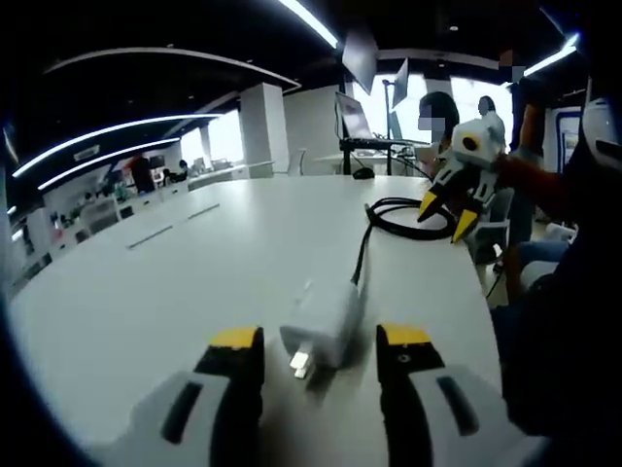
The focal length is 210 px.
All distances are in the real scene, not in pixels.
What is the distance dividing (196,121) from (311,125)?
3.802m

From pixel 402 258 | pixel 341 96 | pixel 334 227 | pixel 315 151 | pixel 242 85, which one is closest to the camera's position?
pixel 402 258

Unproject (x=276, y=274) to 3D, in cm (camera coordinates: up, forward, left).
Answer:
(-4.2, 20.5, 4.1)

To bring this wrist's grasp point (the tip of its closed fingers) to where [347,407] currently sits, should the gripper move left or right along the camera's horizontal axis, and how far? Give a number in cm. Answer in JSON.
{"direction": "right", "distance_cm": 1.9}

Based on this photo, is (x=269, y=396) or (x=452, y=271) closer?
(x=269, y=396)

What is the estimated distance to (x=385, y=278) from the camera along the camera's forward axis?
18.2cm

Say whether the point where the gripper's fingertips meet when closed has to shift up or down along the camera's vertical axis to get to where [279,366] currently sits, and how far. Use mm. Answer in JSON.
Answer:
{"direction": "down", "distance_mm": 32}

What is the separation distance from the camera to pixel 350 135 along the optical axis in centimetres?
81.5

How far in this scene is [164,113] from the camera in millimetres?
3334

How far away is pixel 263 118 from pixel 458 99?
4347mm

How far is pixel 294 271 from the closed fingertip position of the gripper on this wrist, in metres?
0.087

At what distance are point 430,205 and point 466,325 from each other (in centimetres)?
20.6

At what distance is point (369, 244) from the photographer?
24.7 cm

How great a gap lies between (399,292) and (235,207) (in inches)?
17.68

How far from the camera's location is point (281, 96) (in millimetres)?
3999

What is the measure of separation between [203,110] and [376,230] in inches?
242.34

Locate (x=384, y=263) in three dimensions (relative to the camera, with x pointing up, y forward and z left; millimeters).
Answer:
(-30, 206, -71)

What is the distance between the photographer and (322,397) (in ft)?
0.283

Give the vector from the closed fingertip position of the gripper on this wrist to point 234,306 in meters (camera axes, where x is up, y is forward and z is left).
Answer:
(-0.013, 0.037, 0.069)

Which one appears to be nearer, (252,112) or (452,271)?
(452,271)

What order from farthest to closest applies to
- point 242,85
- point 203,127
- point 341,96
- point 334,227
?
point 203,127
point 242,85
point 341,96
point 334,227

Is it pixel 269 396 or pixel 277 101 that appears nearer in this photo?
pixel 269 396

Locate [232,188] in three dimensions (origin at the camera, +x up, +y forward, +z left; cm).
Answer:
(20.0, 83.1, 36.5)

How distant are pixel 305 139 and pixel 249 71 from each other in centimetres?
226.0

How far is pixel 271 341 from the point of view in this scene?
127 mm

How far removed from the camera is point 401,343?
0.279 feet

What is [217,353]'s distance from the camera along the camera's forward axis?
68 mm
